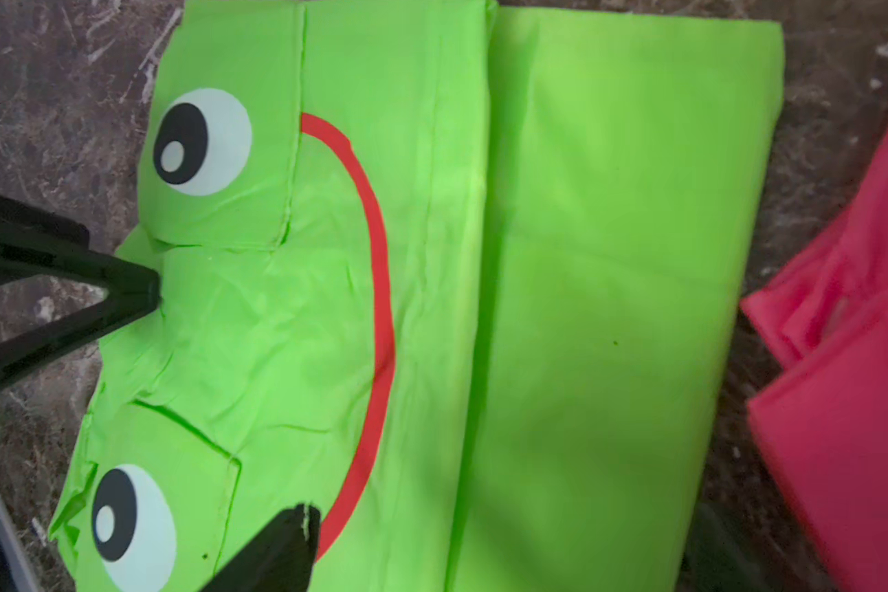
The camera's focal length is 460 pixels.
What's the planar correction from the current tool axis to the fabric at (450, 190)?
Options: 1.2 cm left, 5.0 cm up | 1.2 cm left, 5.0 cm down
1.2 cm left, 5.0 cm up

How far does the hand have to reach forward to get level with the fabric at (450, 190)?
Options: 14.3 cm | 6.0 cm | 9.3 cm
6.0 cm

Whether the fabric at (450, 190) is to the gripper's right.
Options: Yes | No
No

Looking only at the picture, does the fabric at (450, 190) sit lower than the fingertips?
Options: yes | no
no

